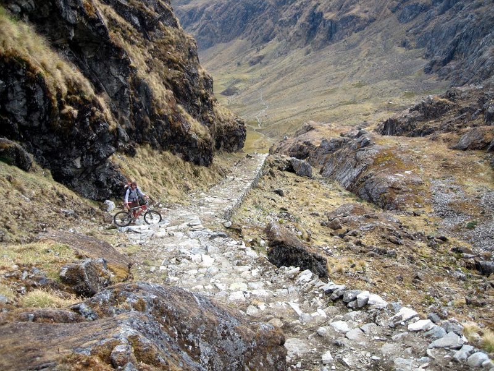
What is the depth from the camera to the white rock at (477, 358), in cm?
606.6
